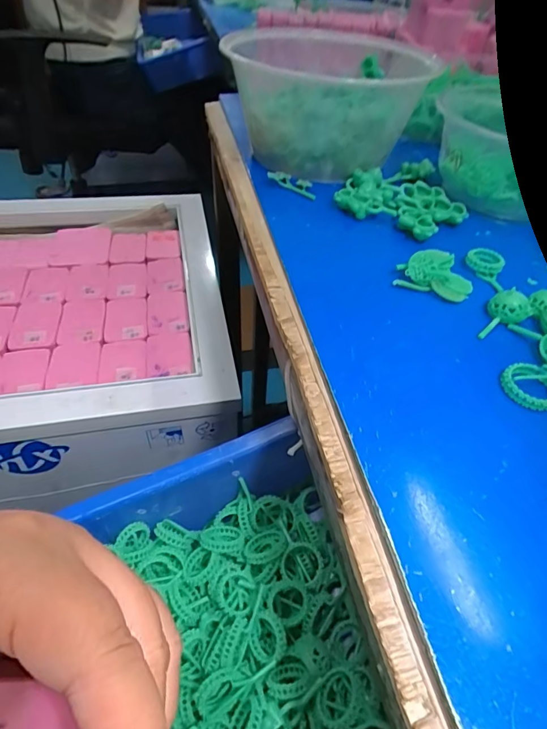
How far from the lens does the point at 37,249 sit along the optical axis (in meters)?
0.55

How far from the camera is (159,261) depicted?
55.4 centimetres

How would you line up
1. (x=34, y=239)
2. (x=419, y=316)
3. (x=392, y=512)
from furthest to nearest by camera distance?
1. (x=34, y=239)
2. (x=419, y=316)
3. (x=392, y=512)

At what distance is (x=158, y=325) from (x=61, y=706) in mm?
385

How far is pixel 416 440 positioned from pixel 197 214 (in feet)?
1.74

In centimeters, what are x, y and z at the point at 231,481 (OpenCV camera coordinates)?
(-2.7, 7.5, 26.7)

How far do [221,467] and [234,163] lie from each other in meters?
0.26

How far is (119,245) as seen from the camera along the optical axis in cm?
58.0

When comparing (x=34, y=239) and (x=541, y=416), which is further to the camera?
(x=34, y=239)

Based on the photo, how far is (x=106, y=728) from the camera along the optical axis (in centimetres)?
9.0

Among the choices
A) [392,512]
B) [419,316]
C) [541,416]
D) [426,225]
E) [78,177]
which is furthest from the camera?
[78,177]

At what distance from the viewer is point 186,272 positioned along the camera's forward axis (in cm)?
53.4

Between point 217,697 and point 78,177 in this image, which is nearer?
point 217,697

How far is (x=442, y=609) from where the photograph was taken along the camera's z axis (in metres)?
0.13

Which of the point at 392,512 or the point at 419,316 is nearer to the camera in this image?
the point at 392,512

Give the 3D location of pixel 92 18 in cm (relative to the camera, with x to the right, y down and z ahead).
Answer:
(-41.3, -79.1, 95.8)

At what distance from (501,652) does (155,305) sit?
44.9cm

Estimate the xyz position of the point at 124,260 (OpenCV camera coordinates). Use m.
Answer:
(-0.197, -0.138, 0.555)

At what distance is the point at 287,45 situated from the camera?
0.36 m

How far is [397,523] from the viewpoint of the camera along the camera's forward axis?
0.15 m

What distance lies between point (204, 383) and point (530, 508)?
0.29 meters

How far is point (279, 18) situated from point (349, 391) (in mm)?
525

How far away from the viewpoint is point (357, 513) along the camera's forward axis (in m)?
0.16
